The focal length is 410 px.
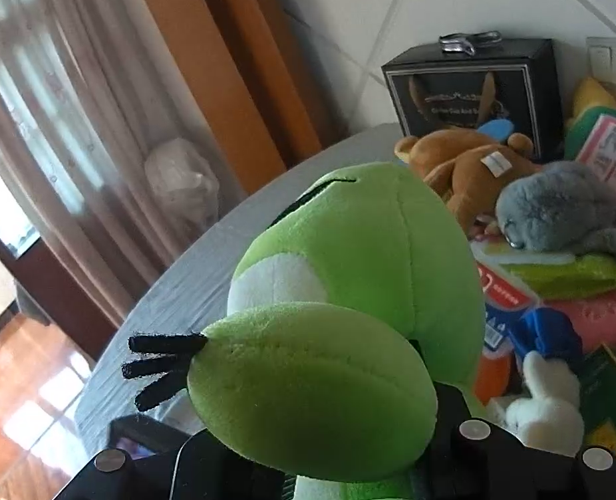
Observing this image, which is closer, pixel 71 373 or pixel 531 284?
pixel 531 284

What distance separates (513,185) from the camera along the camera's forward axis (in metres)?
0.321

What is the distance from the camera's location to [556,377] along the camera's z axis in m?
0.209

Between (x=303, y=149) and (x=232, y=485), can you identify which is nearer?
(x=232, y=485)

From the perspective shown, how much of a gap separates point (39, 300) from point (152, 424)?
1.668 metres

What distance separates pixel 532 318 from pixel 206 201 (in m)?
1.448

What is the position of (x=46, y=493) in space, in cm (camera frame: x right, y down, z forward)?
(-141.2, 125.8, 153.3)

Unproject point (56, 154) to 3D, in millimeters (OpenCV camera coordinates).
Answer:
(-1005, -364, 1368)

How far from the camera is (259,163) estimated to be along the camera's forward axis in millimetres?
1134

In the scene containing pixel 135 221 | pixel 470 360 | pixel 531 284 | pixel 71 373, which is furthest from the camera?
pixel 71 373

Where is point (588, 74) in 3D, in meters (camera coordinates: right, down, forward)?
(0.434, -0.279, 0.491)

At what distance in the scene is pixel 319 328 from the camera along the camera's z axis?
7.1 centimetres

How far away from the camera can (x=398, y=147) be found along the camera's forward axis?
0.495 meters

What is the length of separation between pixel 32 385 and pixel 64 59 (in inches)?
85.83

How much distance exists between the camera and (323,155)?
0.897 m

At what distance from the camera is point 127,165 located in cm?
151.0

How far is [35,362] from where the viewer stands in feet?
8.073

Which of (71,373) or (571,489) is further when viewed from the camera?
(71,373)

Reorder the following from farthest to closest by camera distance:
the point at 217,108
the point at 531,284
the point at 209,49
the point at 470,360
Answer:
the point at 217,108, the point at 209,49, the point at 531,284, the point at 470,360

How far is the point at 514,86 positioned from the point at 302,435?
0.589m

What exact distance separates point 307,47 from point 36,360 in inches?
113.72

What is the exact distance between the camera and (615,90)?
0.463 meters

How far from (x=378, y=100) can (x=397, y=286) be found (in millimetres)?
843
